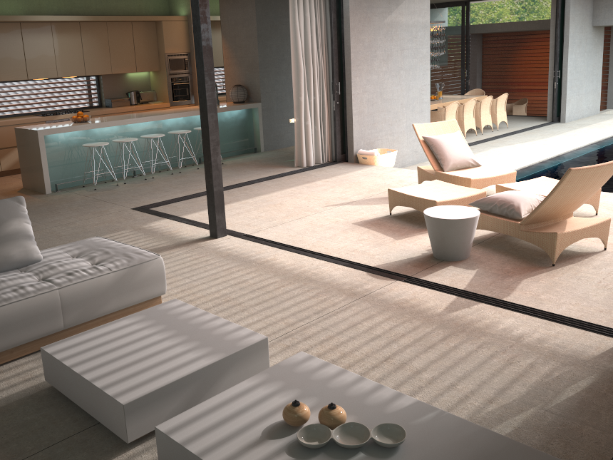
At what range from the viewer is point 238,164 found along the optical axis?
408 inches

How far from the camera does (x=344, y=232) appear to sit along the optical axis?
20.9 ft

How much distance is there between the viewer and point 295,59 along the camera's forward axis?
30.9 ft

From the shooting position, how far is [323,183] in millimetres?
8692

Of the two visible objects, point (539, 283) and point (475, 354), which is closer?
point (475, 354)

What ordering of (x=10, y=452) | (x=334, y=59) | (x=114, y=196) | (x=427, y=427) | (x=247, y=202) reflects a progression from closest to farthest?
(x=427, y=427) < (x=10, y=452) < (x=247, y=202) < (x=114, y=196) < (x=334, y=59)

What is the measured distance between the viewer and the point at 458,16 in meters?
17.9

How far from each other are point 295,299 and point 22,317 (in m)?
1.85

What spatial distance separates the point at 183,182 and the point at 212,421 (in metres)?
6.64

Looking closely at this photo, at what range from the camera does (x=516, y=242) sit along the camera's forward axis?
5.83 metres

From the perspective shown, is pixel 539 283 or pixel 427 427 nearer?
pixel 427 427

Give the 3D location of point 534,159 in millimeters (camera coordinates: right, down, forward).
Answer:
(4084, -1269, 11296)

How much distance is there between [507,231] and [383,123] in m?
5.32

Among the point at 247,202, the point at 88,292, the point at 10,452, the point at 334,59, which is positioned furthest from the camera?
the point at 334,59

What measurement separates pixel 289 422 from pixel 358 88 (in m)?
7.88

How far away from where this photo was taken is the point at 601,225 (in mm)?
5353

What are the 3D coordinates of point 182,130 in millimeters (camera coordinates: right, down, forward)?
(-2005, -1618, 10107)

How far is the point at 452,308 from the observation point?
442 centimetres

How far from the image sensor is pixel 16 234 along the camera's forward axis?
4.41 meters

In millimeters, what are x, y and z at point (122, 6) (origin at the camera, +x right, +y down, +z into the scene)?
(-3546, -4321, 11875)

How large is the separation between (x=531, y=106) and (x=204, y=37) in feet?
57.4

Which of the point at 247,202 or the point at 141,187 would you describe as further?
the point at 141,187

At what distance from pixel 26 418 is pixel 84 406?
334mm
